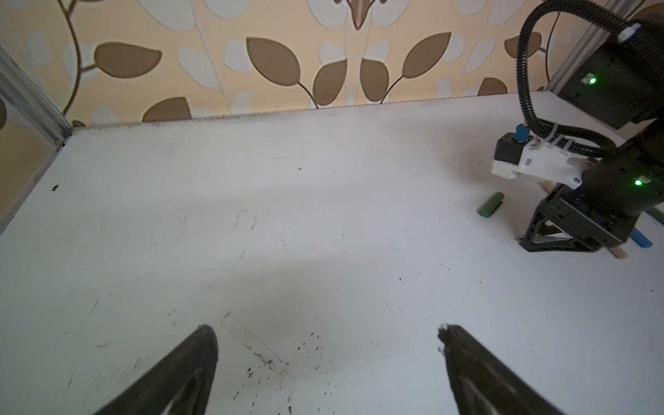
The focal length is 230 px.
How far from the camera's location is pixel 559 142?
0.251 meters

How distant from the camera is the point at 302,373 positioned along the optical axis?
22.8 cm

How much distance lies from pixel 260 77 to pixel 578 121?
2.374 feet

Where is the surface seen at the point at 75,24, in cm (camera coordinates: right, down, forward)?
(-40.4, -26.9, 36.4)

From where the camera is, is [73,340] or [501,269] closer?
[73,340]

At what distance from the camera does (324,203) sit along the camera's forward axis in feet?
1.167

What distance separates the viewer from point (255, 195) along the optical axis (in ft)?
1.183

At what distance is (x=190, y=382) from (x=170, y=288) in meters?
0.238

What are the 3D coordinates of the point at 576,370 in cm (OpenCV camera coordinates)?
(25.4, 15.8, 24.0)

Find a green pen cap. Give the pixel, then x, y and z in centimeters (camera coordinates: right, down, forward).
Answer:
(490, 209), at (24.3, 0.4, 35.5)

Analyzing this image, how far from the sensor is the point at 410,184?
15.37 inches

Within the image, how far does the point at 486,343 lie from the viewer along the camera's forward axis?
0.251m

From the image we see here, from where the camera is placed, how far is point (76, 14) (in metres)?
0.356

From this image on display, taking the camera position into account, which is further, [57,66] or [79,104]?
[79,104]

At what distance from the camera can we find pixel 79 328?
0.242 meters

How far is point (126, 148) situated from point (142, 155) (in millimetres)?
38

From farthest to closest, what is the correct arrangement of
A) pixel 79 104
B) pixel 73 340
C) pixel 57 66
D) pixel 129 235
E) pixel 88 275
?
pixel 79 104 > pixel 57 66 > pixel 129 235 > pixel 88 275 > pixel 73 340

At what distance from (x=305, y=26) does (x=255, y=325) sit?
1.546ft
